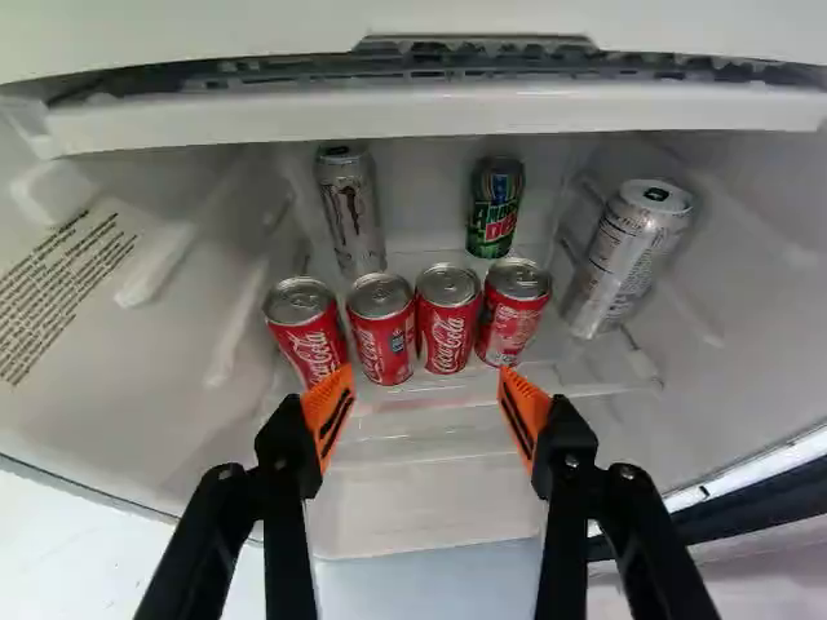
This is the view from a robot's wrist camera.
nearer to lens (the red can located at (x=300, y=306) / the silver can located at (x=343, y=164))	the red can
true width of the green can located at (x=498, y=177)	5.8 centimetres
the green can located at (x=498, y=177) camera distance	35.8 centimetres
